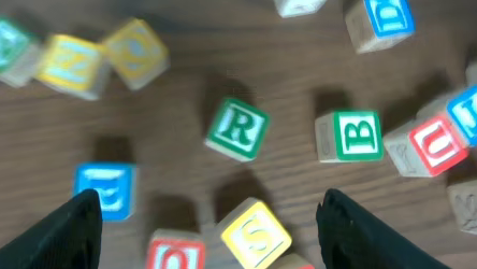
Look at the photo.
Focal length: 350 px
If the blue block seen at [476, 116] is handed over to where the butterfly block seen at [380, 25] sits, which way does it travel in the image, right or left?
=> left
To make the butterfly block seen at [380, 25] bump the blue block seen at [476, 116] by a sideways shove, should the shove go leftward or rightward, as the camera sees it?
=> rightward
